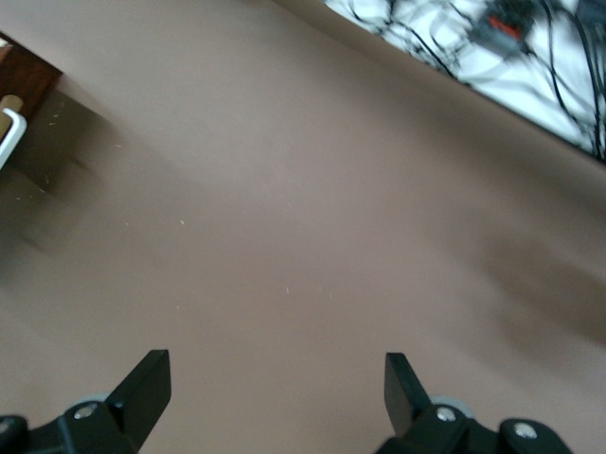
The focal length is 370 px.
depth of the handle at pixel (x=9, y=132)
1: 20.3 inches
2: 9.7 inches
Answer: 1
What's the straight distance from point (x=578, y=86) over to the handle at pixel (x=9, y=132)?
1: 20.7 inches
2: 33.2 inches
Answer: 2
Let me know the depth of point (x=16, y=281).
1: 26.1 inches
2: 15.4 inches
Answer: 1
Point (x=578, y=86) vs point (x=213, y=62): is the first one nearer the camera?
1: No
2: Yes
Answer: 2
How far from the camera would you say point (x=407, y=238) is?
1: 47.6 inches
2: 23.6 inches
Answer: 2
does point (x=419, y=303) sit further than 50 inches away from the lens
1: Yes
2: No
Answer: 2
